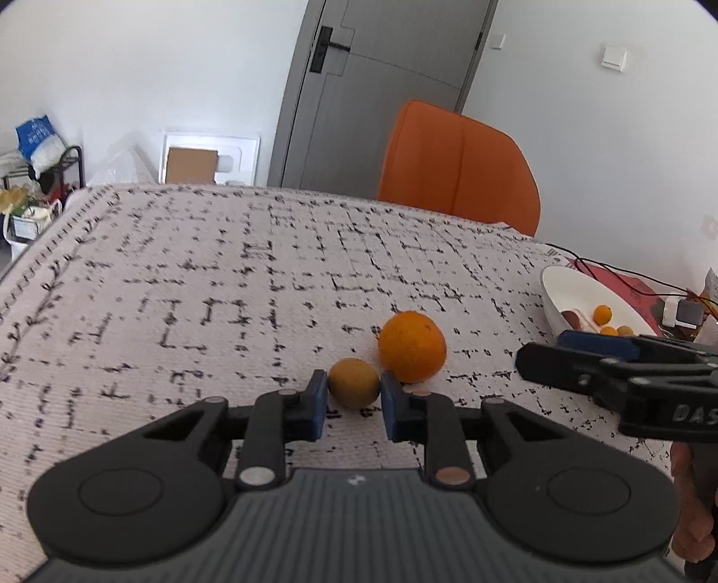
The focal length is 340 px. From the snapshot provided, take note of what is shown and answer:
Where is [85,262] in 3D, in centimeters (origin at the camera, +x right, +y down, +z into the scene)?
(-21.1, -2.9, 19.5)

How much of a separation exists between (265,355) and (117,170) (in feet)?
4.748

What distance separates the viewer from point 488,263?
36.0 cm

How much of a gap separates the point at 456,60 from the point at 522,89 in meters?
0.432

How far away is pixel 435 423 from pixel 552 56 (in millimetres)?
1484

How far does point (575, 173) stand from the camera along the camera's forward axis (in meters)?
0.899

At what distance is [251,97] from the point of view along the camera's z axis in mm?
1241

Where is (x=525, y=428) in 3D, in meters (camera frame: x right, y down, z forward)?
(0.047, 0.036, 0.080)

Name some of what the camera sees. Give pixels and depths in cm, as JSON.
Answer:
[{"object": "patterned tablecloth", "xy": [225, 277], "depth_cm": 22.6}, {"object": "larger orange", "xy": [412, 347], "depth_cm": 17.9}, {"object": "small yellow-brown fruit", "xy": [354, 381], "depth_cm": 14.6}]

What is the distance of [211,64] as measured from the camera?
109.1 cm

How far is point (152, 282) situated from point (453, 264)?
27.6cm

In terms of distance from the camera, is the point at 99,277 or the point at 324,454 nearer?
the point at 324,454

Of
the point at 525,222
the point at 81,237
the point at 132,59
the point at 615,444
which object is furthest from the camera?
the point at 132,59

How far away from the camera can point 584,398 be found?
0.728 feet

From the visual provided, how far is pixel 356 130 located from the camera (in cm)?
145.2

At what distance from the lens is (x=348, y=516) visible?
0.159 feet

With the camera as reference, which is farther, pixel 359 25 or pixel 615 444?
pixel 359 25

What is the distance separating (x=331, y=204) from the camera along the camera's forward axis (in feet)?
1.255
